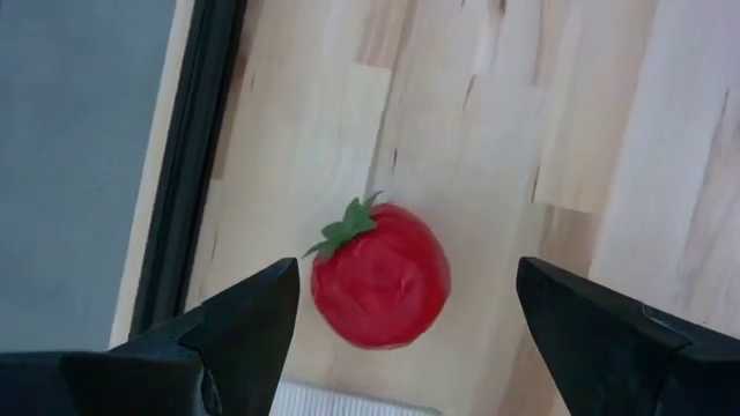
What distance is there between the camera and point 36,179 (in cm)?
120.1

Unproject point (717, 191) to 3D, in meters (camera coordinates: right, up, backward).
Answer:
(0.183, 0.011, -0.197)

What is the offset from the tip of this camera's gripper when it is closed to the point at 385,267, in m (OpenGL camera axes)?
(-0.005, -0.004, -0.047)

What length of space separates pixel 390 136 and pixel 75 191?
1.37 m

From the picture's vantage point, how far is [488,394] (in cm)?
21.3

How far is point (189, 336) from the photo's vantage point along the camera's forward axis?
63 mm

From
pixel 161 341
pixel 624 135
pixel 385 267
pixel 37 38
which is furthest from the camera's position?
pixel 37 38

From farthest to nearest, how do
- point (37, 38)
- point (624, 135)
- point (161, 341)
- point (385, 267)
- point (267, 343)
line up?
point (37, 38) → point (624, 135) → point (385, 267) → point (267, 343) → point (161, 341)

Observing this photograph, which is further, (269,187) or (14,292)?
(14,292)

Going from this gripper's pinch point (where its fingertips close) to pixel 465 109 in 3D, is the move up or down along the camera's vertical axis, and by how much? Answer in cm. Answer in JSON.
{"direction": "up", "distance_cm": 7.7}

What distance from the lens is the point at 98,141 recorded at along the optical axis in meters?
1.17

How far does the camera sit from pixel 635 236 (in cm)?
20.2

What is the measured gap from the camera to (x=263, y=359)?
0.08 m

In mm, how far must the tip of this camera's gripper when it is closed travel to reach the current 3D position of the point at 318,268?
65

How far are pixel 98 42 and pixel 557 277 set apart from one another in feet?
4.95

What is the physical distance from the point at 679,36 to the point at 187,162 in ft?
0.92

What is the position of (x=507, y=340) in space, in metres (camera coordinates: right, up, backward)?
(0.076, -0.073, -0.212)

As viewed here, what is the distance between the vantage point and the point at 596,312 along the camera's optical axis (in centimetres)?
7.4

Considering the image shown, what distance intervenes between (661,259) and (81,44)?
1.55 meters

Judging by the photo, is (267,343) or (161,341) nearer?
(161,341)

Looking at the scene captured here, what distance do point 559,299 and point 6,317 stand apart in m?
1.74

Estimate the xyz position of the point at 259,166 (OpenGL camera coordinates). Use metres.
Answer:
(-0.069, 0.027, -0.227)

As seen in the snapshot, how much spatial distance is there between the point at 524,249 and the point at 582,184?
0.155 feet

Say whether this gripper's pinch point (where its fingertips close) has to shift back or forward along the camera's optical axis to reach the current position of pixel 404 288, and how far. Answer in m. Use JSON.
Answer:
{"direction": "forward", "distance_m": 0.049}

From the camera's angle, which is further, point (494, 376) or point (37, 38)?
point (37, 38)

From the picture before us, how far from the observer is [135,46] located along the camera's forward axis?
114.6cm

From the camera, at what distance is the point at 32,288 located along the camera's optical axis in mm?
1217
